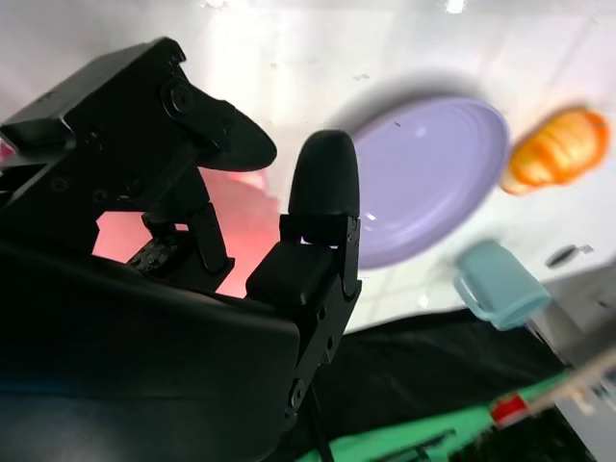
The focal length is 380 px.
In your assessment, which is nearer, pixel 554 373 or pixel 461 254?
pixel 461 254

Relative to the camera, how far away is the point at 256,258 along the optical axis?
1.205ft

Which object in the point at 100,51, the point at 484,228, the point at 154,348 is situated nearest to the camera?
the point at 154,348

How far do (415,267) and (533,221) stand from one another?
0.603 ft

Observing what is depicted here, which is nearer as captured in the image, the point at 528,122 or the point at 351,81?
the point at 351,81

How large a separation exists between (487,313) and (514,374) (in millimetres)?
668

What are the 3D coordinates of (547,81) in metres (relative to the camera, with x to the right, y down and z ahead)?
(0.202, -0.131, 0.321)

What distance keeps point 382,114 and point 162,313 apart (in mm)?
260

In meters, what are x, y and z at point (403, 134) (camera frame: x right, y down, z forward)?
(0.074, -0.080, 0.303)

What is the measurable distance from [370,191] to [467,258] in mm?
236

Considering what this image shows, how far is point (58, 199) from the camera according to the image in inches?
2.48

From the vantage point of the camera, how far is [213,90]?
234 mm

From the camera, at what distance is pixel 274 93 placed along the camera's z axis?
248 mm

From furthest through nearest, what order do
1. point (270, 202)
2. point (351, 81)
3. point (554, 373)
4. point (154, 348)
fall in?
point (554, 373) → point (270, 202) → point (351, 81) → point (154, 348)

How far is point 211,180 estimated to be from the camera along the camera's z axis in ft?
0.93

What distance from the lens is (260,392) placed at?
0.08 m

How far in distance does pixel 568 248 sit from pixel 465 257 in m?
0.27

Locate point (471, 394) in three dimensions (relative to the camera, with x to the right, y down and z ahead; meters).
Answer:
(0.390, 0.390, 0.915)

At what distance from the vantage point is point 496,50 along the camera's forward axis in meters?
0.28

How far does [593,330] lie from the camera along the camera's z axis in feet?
6.36

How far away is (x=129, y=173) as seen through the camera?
74 mm

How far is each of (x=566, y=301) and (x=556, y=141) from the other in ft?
6.81

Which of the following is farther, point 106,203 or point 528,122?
point 528,122
